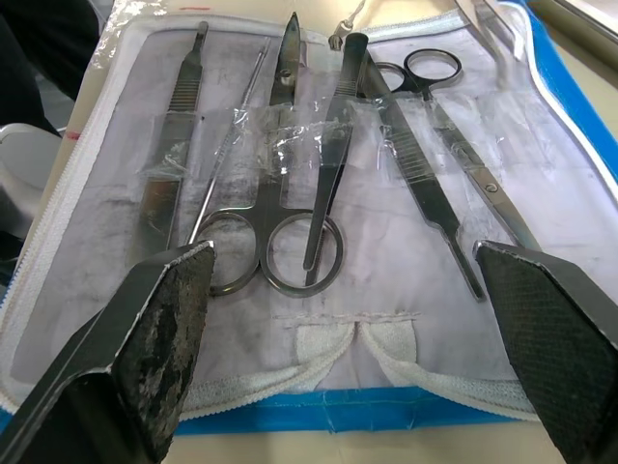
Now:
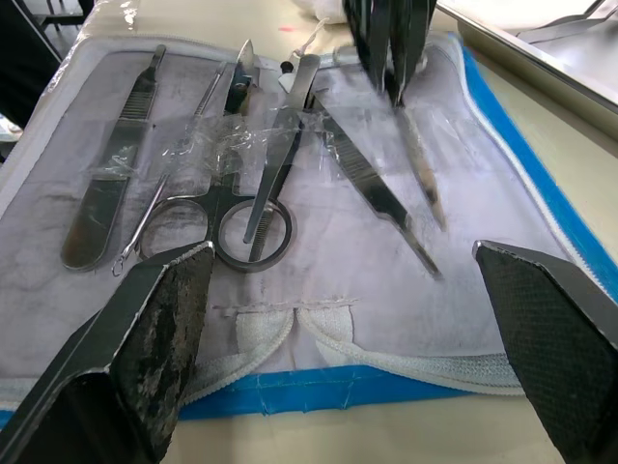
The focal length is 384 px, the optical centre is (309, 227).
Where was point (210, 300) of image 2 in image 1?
[269, 309]
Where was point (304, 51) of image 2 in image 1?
[353, 22]
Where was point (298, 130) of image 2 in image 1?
[354, 124]
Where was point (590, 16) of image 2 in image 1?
out of view
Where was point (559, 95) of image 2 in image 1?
out of view
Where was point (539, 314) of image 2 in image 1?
on the gripper
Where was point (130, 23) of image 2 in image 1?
out of view
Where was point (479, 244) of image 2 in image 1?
on the gripper
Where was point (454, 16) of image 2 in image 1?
out of view
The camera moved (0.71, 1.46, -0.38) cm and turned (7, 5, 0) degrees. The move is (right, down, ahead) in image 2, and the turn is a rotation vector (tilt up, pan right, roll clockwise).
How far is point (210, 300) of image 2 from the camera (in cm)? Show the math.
Same point in image 1: (269, 309)
Lens distortion: small
With the camera's turn undone = (269, 309) rotated by (-7, -5, 0) degrees = (233, 361)
Parallax in y = 361 - 300 = 61 px
Pixels from centre = 361 - 227 = 134 px
Depth = (focal length · move down - pixels from centre · move ahead) / parallax = (384 · 1.46 - 134 · (-0.38)) / 61 = (560.64 - (-50.92)) / 61 = 611.56 / 61 = 10.0 cm
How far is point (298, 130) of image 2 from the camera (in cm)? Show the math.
Same point in image 1: (354, 124)
Lens distortion: small
With the camera's turn undone = (354, 124) rotated by (-7, -5, 0) degrees = (320, 173)
Parallax in y = 173 - 130 = 43 px
Pixels from centre = 173 - 227 = -54 px
Depth = (focal length · move down - pixels from centre · move ahead) / parallax = (384 · 1.46 - (-54) · (-0.38)) / 43 = (560.64 - 20.52) / 43 = 540.12 / 43 = 12.6 cm
